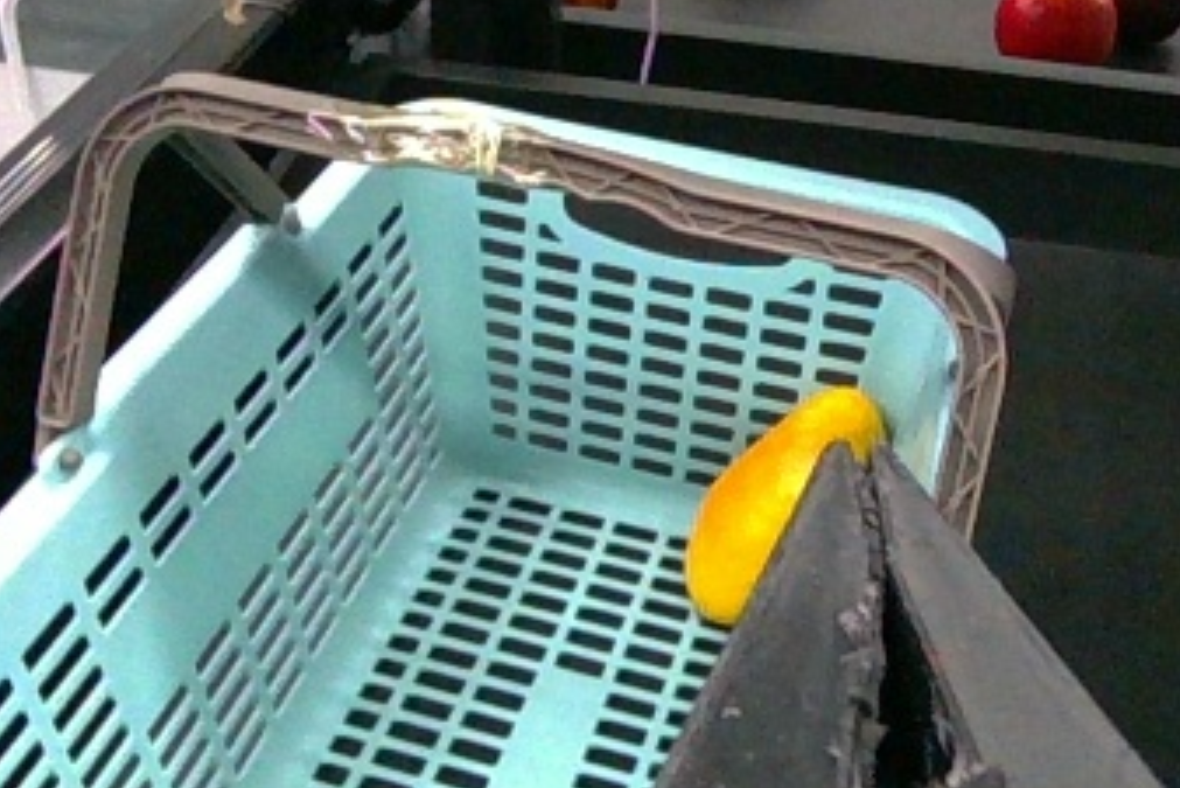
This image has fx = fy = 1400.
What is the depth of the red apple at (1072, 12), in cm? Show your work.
Real size ≈ 9.0 cm
Endpoints: (999, 12), (1115, 12)
Apparent size = 1115 - 999 = 116 px
Distance from the camera = focal length * real size / apparent size = 1400 * 9.0 / 116 = 108.6 cm
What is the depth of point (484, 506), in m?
0.695
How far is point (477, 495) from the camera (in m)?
0.701
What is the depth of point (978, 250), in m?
0.391
